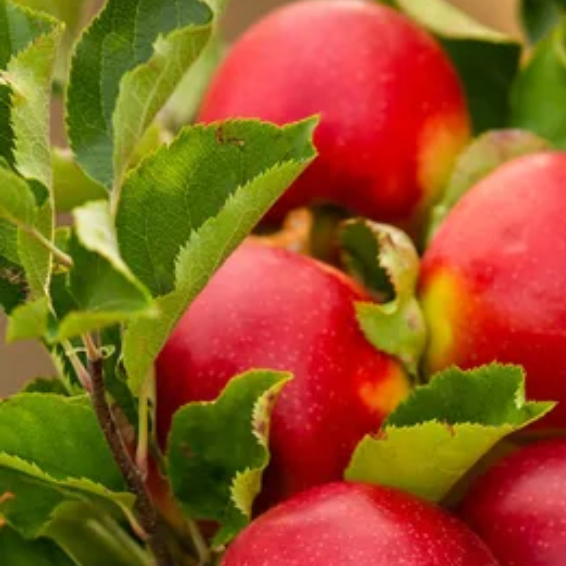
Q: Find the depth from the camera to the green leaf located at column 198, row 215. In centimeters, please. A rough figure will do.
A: Roughly 57 cm
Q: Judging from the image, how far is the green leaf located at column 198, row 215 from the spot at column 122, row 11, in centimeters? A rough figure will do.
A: Roughly 5 cm
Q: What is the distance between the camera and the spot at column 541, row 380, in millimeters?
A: Roughly 658 mm
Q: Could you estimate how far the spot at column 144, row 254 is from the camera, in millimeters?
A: Roughly 577 mm
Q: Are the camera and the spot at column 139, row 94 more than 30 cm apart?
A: Yes
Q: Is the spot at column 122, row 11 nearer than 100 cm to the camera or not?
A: Yes
